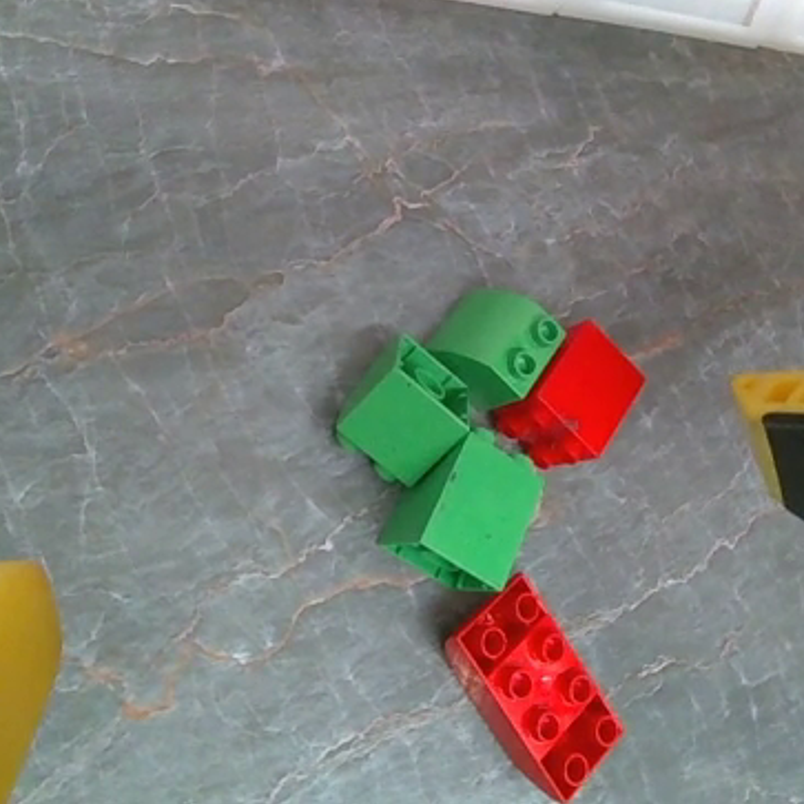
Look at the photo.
Which side of the photo is the red lego at pixel (528, 685) on, right or left?
right

To centre the red lego at pixel (528, 685) in view, should the wrist camera pan left or right?
right

